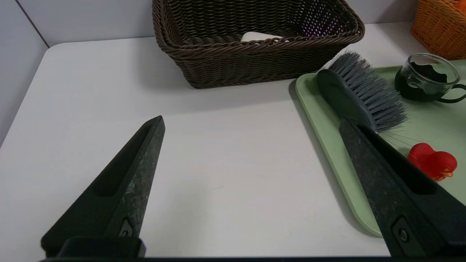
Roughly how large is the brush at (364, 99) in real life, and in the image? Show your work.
Physical span ≈ 13.3 cm
Endpoints: (334, 62), (388, 129)
Apparent span = sqrt((388 - 334)^2 + (129 - 62)^2) = 86 px
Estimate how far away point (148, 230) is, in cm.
25.4
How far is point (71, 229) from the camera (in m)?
0.062
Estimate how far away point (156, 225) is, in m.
0.258
